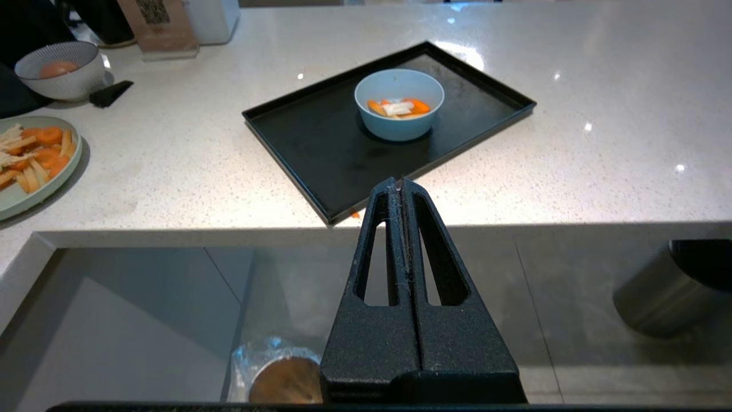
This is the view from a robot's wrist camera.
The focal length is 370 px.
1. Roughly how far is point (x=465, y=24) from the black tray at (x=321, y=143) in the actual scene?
It's about 447 mm.
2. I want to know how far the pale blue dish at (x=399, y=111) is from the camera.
Roughly 523 mm.
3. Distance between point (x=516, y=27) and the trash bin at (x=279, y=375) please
Around 888 mm.
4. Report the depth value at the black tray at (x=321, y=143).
It's 521 mm away.
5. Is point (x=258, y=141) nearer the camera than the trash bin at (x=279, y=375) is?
Yes.
